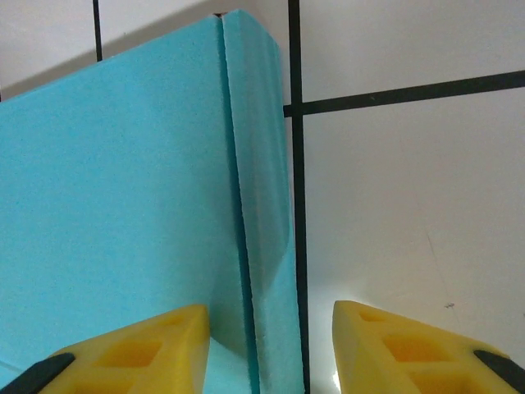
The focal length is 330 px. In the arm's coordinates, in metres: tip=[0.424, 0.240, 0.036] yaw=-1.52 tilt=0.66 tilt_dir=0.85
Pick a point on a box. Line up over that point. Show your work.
Box: pixel (107, 206)
Going straight down, the gripper lands at: (269, 320)
Offset right in the image ≈ -0.063 m
Offset up in the image ≈ 0.032 m
Image right, in the arm's axes = (cos(yaw), sin(yaw)) = (cos(-1.52), sin(-1.52)) = (0.051, -0.999)
Image up, in the arm's axes = (-sin(yaw), cos(yaw)) = (0.999, 0.051)
Move = offset right × image right + offset up × image up = -0.063 × (0.051, -0.999) + 0.032 × (0.999, 0.051) = (0.029, 0.065) m
Target = tip + move = (0.424, 0.240) + (0.029, 0.065) = (0.453, 0.305) m
Distance to move = √(0.029² + 0.065²) = 0.071 m
Lined up before moving (within 0.02 m)? 0.071 ≥ 0.02, so no
